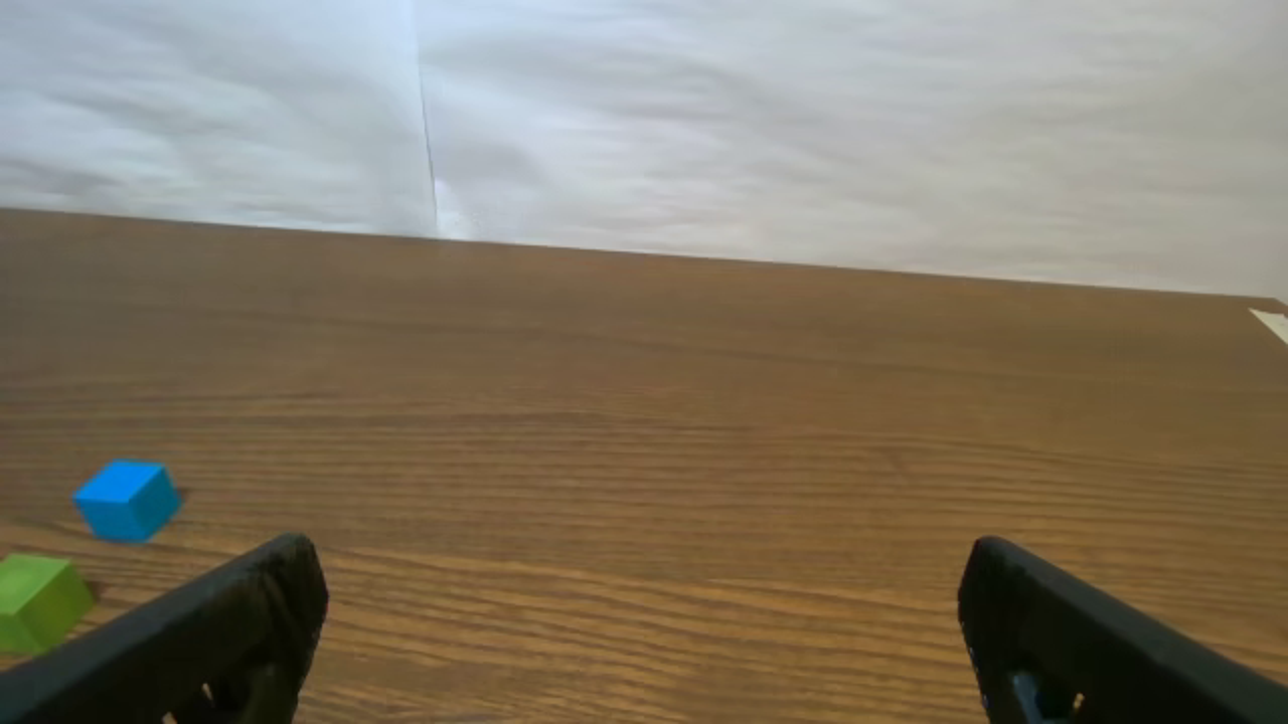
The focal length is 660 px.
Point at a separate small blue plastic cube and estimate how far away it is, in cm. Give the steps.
Position in the image: (127, 501)
Opposite edges: (95, 533), (162, 467)
Span in pixels = √((162 - 95)² + (533 - 467)²) = 94 px
Actual span ≈ 4.2 cm
Distance from the camera = focal length · actual span / span in pixels = 660 · 4.2 / 94 = 29.5 cm
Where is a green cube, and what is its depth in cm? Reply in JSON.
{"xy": [47, 600], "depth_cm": 25.8}
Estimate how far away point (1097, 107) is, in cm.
53.5
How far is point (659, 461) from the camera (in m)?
0.382
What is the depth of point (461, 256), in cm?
60.9
